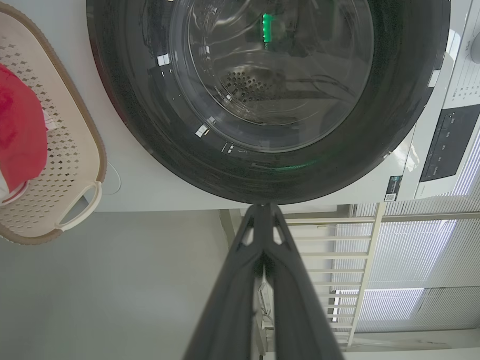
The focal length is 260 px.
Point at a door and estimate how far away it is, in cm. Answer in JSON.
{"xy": [398, 113], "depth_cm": 37.9}
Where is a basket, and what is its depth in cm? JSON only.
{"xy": [87, 135], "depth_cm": 44.5}
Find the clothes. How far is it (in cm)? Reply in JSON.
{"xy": [12, 124], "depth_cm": 30.9}
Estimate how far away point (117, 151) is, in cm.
47.6
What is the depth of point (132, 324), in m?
0.698
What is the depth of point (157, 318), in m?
0.821
